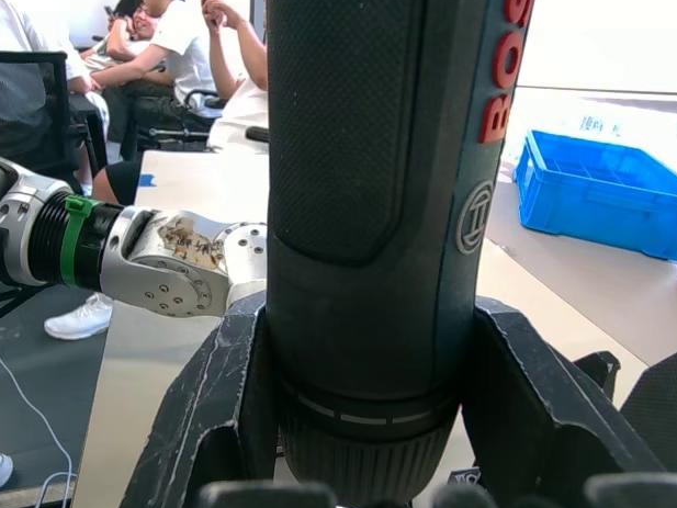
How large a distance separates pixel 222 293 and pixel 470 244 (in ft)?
0.660

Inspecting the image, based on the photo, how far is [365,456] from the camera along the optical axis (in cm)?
7.6

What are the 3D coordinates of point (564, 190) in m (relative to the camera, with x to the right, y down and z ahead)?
(0.266, -0.075, 0.508)

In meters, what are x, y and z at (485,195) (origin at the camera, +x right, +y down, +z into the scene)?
(0.021, -0.008, 0.063)

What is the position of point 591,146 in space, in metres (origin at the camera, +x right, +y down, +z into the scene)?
(0.413, -0.176, 0.702)

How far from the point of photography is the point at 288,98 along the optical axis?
60mm

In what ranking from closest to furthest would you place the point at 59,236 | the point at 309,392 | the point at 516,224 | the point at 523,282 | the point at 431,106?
the point at 431,106 < the point at 309,392 < the point at 59,236 < the point at 523,282 < the point at 516,224

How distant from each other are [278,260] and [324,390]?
0.077 ft

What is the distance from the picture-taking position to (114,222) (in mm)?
233

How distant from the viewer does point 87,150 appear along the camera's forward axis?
4.148ft

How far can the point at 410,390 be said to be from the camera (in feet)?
0.233

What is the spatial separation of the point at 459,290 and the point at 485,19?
37mm

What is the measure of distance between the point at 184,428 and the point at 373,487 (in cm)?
4.2

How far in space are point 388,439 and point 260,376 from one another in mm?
25

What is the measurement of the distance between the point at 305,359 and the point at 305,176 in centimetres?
3.1

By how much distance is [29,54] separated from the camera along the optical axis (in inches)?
39.12

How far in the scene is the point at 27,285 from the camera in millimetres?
249

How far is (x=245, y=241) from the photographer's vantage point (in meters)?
0.252

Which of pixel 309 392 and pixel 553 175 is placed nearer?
pixel 309 392

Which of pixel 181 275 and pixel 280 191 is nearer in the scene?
pixel 280 191

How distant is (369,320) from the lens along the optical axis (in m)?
0.065

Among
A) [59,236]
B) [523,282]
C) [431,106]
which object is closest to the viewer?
[431,106]

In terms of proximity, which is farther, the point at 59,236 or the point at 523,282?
the point at 523,282
